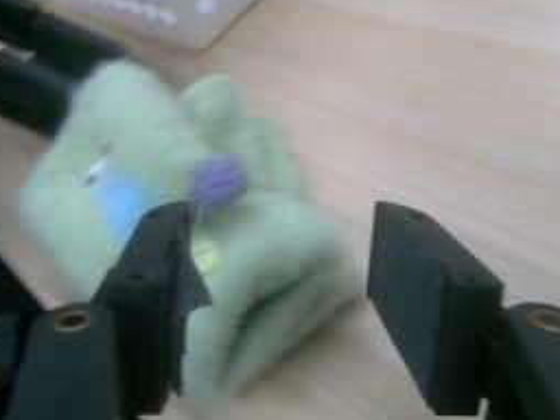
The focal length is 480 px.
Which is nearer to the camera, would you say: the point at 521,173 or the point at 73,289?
point at 521,173
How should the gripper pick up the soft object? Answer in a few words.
Squeeze gently around its body
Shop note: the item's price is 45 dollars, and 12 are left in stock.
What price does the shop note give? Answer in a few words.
45 dollars
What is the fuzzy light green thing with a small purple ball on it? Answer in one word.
Plushie
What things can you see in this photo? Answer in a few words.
Green plush toy, black gripper fingers, wooden surface, part of a white object
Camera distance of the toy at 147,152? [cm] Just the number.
14.1
